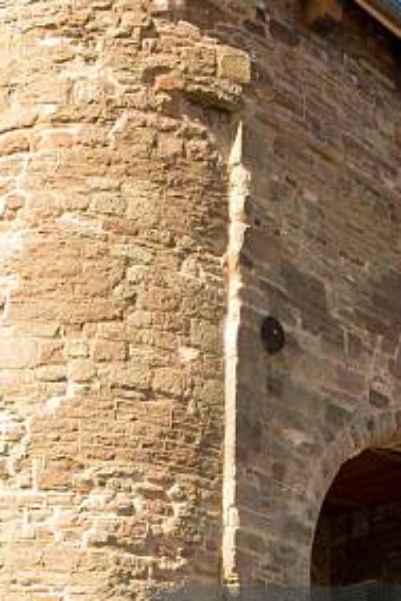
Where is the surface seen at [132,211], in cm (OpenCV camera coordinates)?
(-49, -64, 1213)

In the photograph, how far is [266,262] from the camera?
12.7 meters

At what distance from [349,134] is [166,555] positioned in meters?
4.32

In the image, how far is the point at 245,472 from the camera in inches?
469

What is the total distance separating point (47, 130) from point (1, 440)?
234 cm

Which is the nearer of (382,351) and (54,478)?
(54,478)

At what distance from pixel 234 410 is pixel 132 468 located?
0.94 meters

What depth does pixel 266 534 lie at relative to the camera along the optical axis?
12012 millimetres

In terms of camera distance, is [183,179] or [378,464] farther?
[378,464]

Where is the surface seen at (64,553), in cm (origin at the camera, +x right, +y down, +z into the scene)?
(-92, 171, 1120)

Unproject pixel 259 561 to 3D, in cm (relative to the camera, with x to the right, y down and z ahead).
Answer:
(43, 188, 1189)

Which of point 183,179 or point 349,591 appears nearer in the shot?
point 183,179

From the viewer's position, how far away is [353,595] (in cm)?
1581

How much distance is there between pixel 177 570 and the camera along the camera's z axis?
11.5 meters

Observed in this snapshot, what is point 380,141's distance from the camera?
14.4 metres

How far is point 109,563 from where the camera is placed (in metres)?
11.2

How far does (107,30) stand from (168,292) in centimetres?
206

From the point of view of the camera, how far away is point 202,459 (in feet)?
38.6

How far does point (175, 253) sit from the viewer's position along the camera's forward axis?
12152mm

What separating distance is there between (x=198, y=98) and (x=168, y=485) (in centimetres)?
301

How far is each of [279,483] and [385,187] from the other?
10.7ft
